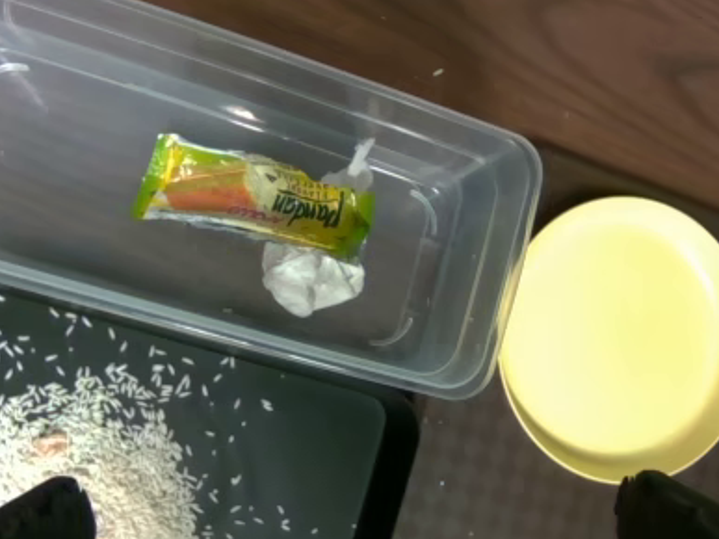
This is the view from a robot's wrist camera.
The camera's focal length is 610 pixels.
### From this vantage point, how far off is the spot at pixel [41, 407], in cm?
34.1

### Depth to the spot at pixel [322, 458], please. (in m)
0.371

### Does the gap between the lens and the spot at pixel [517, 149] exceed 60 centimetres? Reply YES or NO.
NO.

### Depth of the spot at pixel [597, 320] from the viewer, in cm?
41.0

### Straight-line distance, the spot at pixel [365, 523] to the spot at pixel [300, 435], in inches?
2.7

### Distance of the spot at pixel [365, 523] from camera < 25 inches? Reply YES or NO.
YES.

